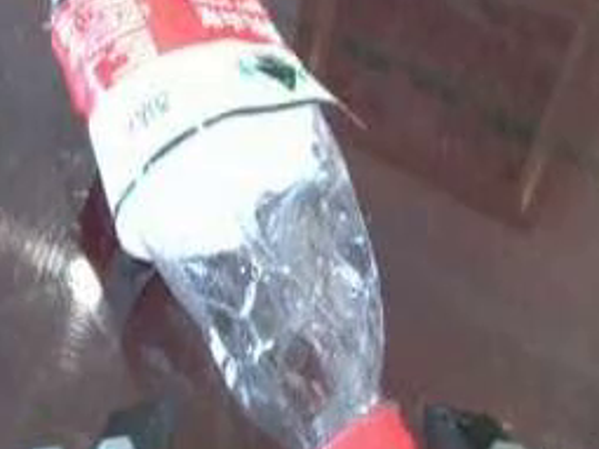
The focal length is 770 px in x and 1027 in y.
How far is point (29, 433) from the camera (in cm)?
22.9
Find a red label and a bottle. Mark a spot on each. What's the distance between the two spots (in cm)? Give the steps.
Red label: pixel (128, 17), depth ~ 22.7 cm
Bottle: pixel (217, 151), depth ~ 20.1 cm
Difference in the image plane ~ 4.1 cm
Depth difference = 22.7 - 20.1 = 2.6 cm
Total distance = sqrt(difference in the image plane**2 + depth difference**2) = sqrt(4.1**2 + 2.6**2) = 4.9 cm
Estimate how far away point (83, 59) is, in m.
0.226
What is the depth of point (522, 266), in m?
0.275
